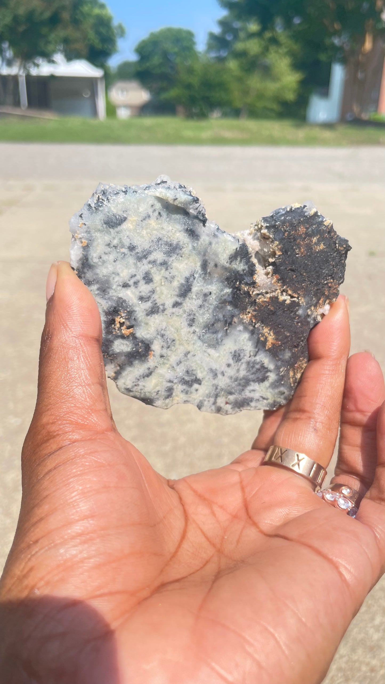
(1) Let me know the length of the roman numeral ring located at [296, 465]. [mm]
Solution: 21 mm
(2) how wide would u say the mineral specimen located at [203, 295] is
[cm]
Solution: 8.4 cm
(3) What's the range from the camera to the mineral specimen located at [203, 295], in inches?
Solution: 8.4 in
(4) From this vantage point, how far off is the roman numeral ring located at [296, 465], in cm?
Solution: 21.6 cm
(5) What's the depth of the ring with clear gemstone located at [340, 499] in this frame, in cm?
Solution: 20.8 cm
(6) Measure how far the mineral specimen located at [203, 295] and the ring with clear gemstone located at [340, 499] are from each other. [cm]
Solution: 8.1 cm
